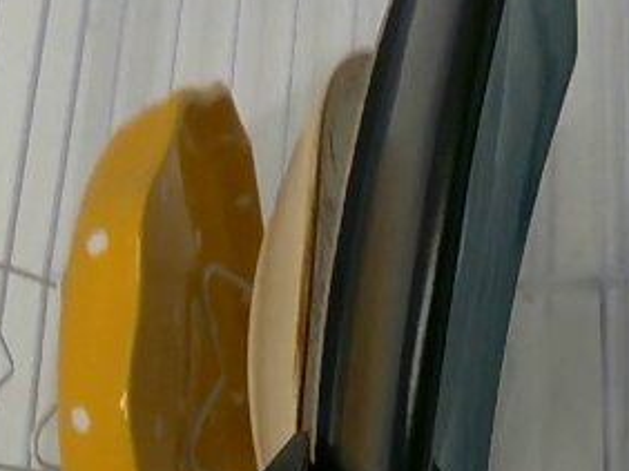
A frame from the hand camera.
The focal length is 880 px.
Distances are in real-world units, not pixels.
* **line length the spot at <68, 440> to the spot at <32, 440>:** 21 centimetres
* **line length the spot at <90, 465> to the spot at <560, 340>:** 24 centimetres
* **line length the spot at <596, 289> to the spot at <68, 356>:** 26 centimetres
